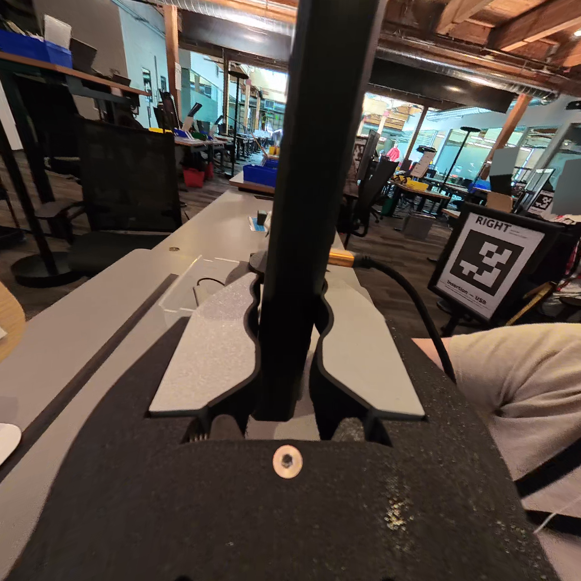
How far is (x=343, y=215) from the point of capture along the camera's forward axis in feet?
7.122

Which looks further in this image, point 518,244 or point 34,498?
point 518,244

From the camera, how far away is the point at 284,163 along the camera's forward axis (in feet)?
0.266

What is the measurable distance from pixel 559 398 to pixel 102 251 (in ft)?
5.121

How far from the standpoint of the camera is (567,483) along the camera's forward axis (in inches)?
10.78

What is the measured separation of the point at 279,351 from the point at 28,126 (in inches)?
105.50

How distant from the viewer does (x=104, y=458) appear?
0.053 m

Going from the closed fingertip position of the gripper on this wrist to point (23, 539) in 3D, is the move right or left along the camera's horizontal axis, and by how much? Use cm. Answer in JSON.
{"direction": "left", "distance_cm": 26.0}

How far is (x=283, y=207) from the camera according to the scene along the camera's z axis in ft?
0.282

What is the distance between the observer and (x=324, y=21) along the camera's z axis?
67mm

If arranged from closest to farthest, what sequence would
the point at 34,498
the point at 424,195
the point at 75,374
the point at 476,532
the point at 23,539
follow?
1. the point at 476,532
2. the point at 23,539
3. the point at 34,498
4. the point at 75,374
5. the point at 424,195

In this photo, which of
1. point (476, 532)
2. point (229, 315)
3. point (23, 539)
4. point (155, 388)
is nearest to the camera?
point (476, 532)

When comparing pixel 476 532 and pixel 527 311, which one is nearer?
pixel 476 532

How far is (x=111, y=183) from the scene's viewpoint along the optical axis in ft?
4.313

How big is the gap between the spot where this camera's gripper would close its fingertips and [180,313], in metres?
0.344

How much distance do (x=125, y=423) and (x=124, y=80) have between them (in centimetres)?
308.6

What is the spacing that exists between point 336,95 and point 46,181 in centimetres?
273.6

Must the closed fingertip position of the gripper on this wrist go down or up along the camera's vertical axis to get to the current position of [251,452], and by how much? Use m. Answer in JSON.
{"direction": "down", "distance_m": 0.042}

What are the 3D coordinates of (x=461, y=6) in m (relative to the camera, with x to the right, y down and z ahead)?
(2.602, -4.326, 3.713)

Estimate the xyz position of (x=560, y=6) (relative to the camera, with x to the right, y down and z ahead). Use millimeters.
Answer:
(3827, -4029, 3454)

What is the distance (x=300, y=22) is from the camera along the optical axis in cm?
6.8

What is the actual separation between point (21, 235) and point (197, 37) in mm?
5485

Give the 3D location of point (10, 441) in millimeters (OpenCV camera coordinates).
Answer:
(-342, 184, 298)

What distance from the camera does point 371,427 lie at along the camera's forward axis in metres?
0.063

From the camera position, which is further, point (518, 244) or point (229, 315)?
point (518, 244)

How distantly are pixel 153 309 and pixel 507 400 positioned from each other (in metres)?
0.662

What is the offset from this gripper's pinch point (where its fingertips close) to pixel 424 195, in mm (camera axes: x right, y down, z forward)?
(2222, -1572, 3890)
